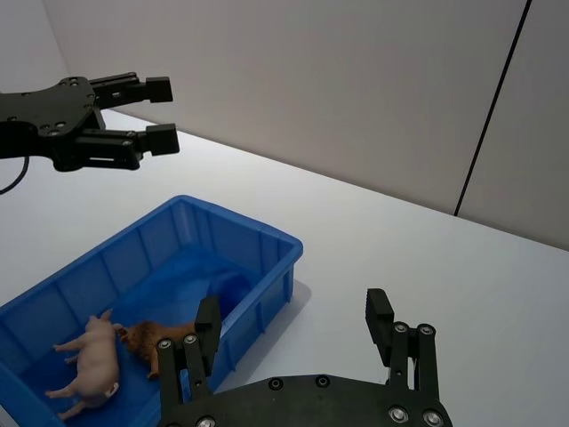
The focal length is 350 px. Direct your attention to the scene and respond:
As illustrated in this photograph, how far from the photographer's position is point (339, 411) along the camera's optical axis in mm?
103

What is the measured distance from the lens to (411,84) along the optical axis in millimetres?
452

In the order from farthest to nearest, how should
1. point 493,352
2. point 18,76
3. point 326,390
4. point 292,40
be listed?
1. point 18,76
2. point 292,40
3. point 493,352
4. point 326,390

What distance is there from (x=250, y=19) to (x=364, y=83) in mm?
206

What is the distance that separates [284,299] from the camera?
37.2 cm

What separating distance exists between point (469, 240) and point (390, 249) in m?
0.11

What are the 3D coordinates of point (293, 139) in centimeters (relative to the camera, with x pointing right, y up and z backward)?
(1.9, 12.9, -60.6)

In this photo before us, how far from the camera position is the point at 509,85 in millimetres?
392

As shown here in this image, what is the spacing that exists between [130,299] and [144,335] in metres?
0.07

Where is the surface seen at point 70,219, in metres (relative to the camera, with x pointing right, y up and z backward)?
(-0.314, -0.008, -0.515)

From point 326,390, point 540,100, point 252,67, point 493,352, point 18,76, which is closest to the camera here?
point 326,390

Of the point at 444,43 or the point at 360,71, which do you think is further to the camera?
the point at 360,71

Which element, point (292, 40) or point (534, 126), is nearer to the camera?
point (534, 126)

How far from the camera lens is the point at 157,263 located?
41.9 cm

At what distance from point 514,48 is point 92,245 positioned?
561mm

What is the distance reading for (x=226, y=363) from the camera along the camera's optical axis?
304 mm

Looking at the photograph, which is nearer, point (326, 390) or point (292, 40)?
point (326, 390)

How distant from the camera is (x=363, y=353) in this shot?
333 millimetres

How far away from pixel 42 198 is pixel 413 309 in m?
0.57

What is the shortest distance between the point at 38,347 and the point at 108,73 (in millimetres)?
690

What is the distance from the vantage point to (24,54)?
79.7 centimetres

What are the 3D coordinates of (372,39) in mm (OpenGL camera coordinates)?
(116, 226, -451)

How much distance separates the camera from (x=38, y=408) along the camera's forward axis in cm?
22.7
